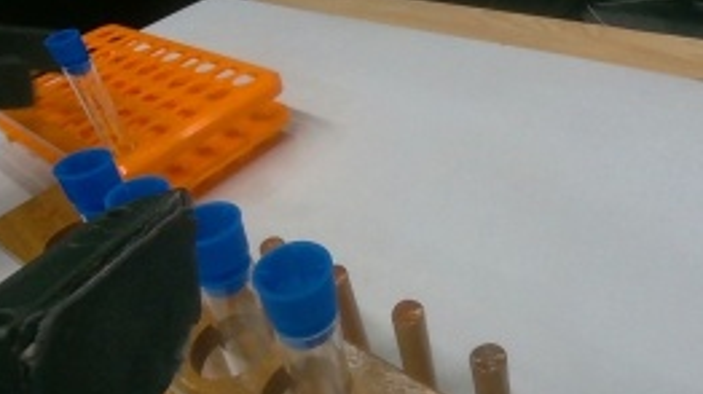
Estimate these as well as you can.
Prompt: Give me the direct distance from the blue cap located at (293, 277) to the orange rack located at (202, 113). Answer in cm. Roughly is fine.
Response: 26 cm

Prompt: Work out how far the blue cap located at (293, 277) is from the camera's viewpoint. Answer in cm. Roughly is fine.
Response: 12 cm

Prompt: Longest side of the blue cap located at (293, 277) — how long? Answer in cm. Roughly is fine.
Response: 2 cm

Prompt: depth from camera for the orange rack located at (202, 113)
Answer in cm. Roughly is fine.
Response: 35 cm

